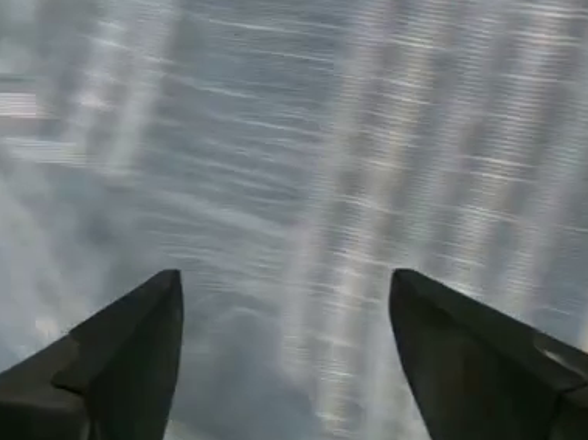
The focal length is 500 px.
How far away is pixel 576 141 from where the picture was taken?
15.1 cm

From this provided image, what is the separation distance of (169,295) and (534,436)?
5.9cm

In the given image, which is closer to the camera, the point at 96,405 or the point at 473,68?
the point at 96,405

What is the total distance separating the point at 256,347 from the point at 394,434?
0.057 meters

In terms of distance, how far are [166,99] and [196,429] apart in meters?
0.130

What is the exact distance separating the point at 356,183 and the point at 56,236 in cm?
11.7

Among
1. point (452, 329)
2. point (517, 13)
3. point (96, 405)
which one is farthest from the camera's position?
point (517, 13)

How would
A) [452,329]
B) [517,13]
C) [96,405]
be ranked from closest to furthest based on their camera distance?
1. [96,405]
2. [452,329]
3. [517,13]

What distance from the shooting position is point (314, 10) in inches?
6.20

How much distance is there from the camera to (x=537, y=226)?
0.521ft

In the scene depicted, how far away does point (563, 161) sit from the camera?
15.3 centimetres

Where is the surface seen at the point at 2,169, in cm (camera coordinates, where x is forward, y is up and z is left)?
(18.6, 2.0, 11.5)

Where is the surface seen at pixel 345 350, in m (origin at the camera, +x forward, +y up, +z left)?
(0.181, -0.046, -0.017)

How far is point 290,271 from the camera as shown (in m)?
0.178

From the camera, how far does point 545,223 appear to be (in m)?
0.158

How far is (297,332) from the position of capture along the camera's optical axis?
0.183 m

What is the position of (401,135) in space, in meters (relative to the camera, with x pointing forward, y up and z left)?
(0.162, 0.027, -0.033)

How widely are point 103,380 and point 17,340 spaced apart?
0.576 ft

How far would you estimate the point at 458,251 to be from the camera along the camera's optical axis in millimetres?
165

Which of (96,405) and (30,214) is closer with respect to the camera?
(96,405)

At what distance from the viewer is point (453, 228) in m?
0.164

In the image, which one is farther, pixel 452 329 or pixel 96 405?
pixel 452 329
